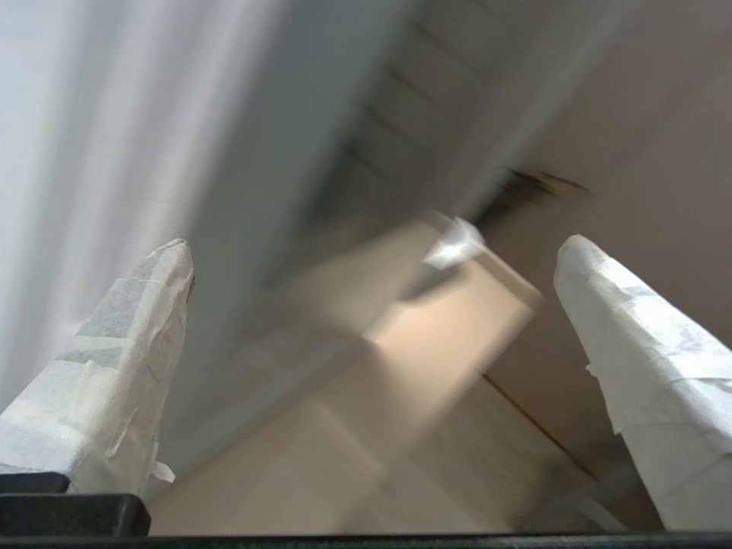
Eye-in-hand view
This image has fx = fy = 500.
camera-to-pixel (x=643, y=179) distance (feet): 6
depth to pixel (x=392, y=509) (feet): 5
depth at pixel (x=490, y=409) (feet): 7
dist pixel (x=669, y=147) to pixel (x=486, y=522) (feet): 5
